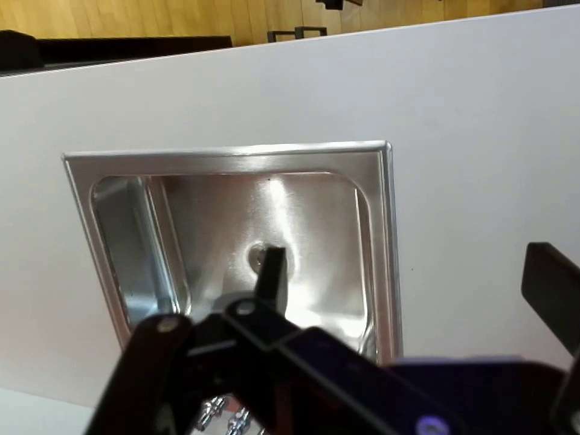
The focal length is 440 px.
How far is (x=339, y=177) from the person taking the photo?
50.5 cm

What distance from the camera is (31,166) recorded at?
0.68m

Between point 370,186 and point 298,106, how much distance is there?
0.12 meters

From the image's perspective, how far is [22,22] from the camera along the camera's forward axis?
182.0cm

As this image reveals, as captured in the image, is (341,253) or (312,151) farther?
(341,253)

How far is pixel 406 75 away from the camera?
42.3 centimetres

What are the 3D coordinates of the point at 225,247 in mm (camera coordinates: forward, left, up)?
(655, 93, -44)

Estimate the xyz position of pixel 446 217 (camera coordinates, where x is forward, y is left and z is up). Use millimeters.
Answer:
(452, -164, 0)

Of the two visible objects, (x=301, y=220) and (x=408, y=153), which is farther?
(x=301, y=220)

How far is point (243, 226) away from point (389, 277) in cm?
22.4

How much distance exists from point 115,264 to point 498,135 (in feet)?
1.82

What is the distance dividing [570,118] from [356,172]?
20.5cm

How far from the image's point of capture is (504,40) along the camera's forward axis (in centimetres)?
38.0

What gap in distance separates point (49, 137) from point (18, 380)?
53.4 centimetres

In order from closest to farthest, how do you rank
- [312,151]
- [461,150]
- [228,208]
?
[461,150]
[312,151]
[228,208]

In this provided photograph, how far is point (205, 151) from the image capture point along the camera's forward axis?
546 mm

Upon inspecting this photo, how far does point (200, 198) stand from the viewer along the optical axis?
0.63m

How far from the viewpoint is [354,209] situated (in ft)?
1.67

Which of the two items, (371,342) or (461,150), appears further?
(371,342)

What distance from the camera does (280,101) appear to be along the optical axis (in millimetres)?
486

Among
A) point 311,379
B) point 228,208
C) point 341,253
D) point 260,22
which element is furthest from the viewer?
point 260,22

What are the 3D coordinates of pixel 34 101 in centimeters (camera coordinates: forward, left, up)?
(63.0, 34.4, 15.7)

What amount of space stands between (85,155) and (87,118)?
0.160 feet
